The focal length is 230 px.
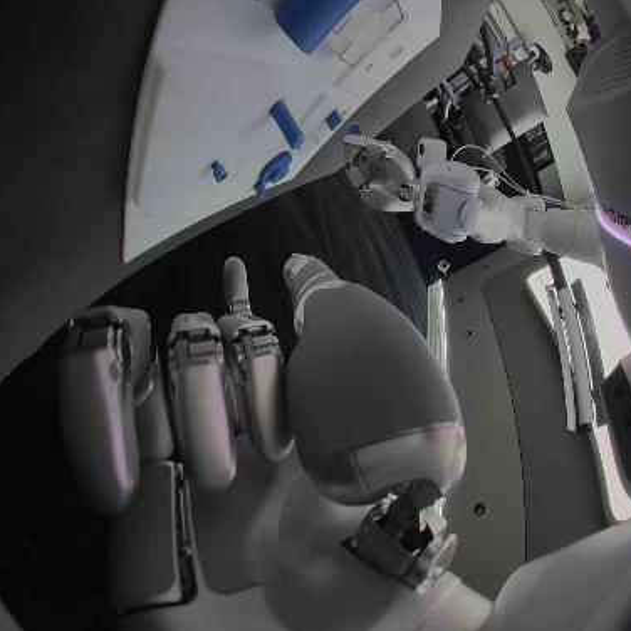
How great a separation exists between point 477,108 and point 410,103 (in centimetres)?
118.2

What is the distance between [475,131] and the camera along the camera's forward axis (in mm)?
1181

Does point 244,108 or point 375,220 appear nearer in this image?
point 244,108

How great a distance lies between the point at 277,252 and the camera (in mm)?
795

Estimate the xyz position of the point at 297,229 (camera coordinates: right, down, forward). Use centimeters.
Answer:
(-7.4, -29.7, 93.2)

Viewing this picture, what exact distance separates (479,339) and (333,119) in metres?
2.95

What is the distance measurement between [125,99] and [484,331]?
3.24 metres

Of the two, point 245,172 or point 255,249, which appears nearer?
point 245,172

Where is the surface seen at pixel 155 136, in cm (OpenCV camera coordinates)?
(-9.6, -8.5, 9.6)

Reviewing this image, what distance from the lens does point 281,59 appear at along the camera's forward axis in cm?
13.0

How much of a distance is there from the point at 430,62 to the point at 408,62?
124 millimetres

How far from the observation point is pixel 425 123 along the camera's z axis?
3.797 ft

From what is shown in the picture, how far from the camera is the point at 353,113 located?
14.27 inches

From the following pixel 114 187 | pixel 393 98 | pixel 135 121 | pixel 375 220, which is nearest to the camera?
pixel 135 121

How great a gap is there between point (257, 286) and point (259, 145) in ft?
1.60

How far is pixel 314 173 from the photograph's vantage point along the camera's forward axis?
23.08 inches

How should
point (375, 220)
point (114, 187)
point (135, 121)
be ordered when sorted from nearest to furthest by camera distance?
point (135, 121) → point (114, 187) → point (375, 220)

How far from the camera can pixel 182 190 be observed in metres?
0.17

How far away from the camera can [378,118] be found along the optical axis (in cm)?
50.3

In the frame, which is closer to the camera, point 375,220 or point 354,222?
point 354,222

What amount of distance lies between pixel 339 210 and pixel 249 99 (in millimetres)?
1348

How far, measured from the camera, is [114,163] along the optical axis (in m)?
0.10

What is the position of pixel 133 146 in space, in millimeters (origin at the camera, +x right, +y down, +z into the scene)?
(-120, -87, 100)
